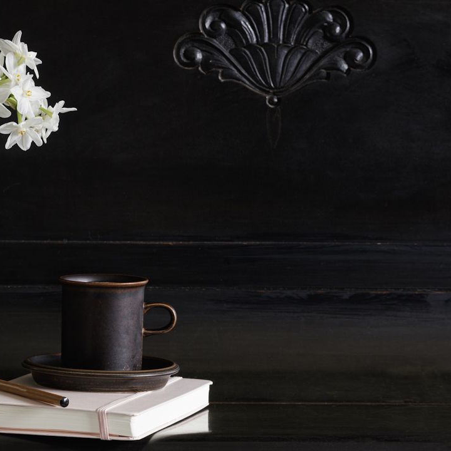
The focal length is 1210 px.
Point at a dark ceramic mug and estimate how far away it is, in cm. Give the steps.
Pixel: (106, 321)
Opposite edges: (90, 368), (122, 274)
Apparent size = √((122 - 90)² + (368 - 274)²) = 99 px
Physical size ≈ 8.8 cm
Distance = focal length × physical size / apparent size = 1210 × 8.8 / 99 = 107.6 cm
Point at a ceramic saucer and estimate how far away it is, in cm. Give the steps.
Pixel: (99, 377)
Opposite edges: (22, 364), (174, 374)
Apparent size = √((174 - 22)² + (374 - 364)²) = 152 px
Physical size ≈ 13.2 cm
Distance = focal length × physical size / apparent size = 1210 × 13.2 / 152 = 105.1 cm
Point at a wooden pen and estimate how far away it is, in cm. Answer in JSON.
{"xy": [19, 389], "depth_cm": 103.3}
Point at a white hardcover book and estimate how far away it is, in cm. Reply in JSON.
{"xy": [83, 410], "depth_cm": 99.5}
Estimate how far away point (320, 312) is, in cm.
125.2
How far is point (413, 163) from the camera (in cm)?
125.2
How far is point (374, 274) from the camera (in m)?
1.248
